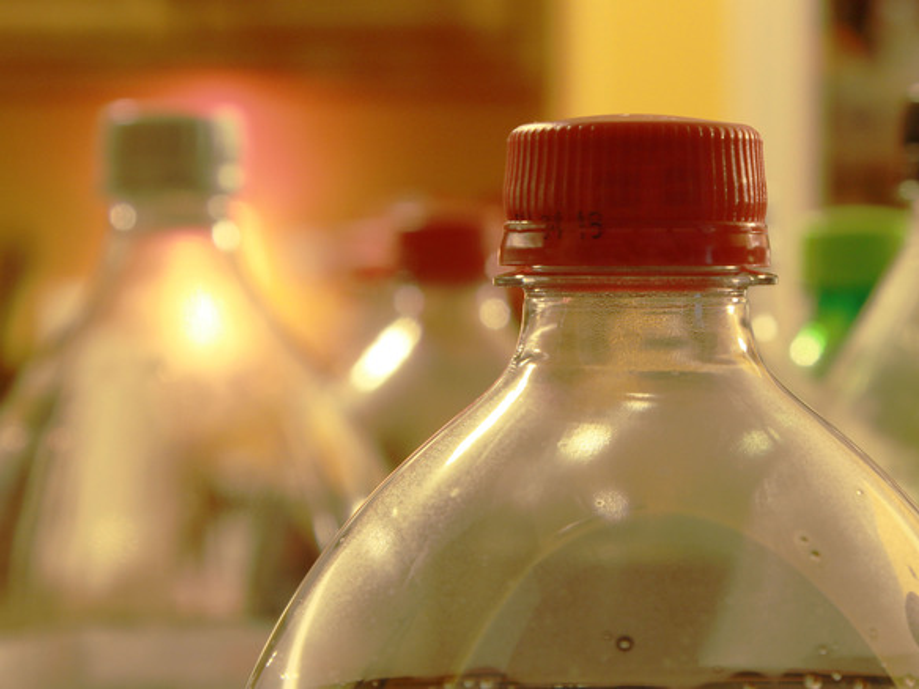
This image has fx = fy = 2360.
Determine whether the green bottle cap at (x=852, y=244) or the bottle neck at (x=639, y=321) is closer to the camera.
bottle neck
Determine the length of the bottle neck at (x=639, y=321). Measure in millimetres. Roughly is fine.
30
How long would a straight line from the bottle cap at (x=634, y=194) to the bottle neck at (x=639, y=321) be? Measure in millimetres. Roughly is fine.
24
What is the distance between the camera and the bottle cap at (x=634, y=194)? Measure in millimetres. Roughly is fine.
294
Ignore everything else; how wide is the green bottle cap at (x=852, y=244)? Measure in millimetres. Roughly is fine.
26
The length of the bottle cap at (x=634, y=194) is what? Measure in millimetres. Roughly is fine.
32
